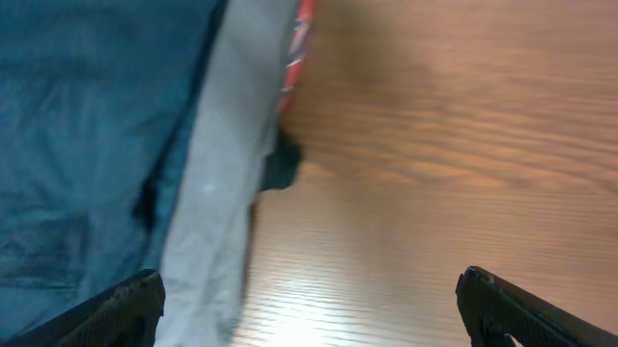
What about the grey garment located at x=233, y=141, within 8 cm of the jaw tips? Answer yes or no.
no
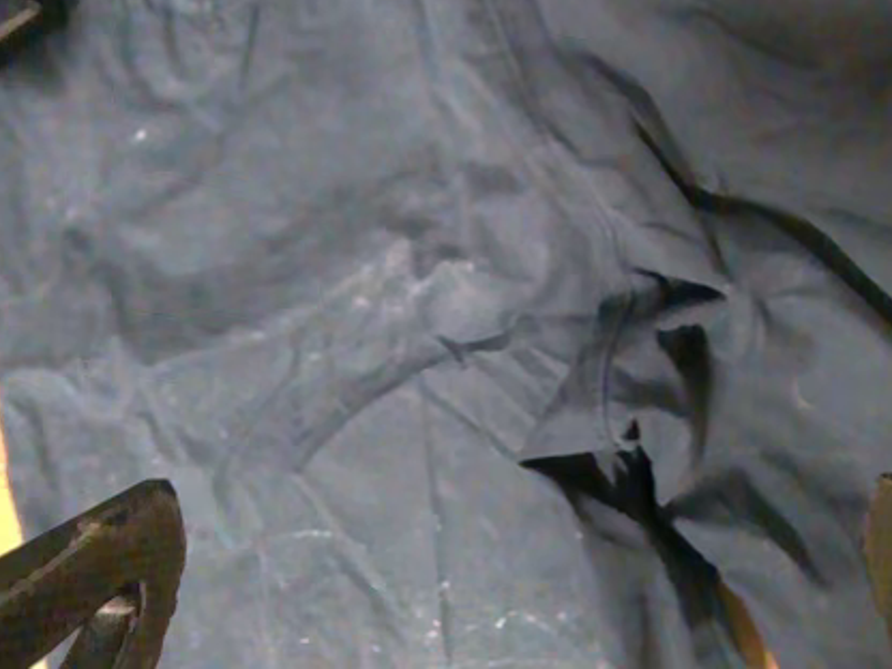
What about the grey cloth located at x=549, y=226, within 30 cm of the jaw tips? Answer yes or no.
yes
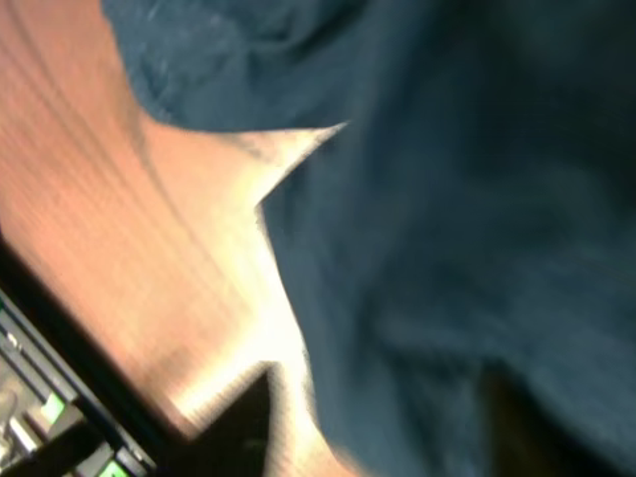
What about the navy cloth located at x=537, y=223, within 4.4 cm of the jaw tips? Answer yes or no.
no
